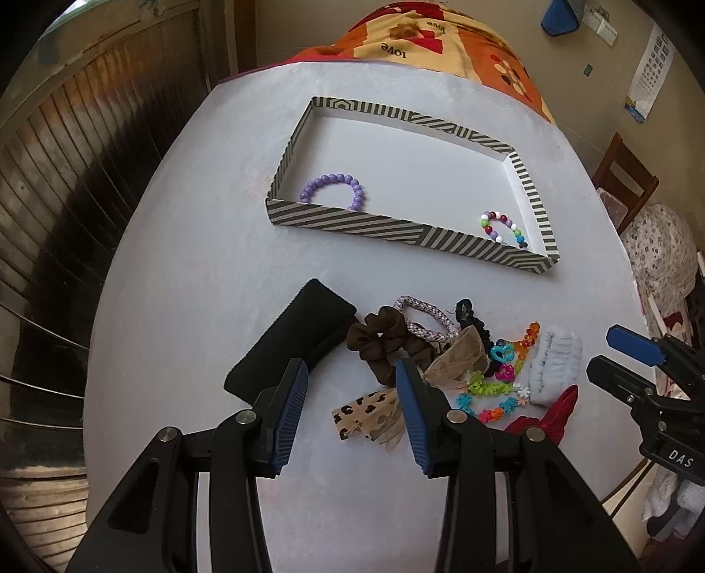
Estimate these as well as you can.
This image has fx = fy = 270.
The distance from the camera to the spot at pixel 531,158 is 38.8 cm.
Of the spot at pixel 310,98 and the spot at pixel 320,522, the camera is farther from the spot at pixel 310,98.
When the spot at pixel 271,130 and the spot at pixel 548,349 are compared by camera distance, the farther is the spot at pixel 271,130.
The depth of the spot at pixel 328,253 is 24.8 cm.
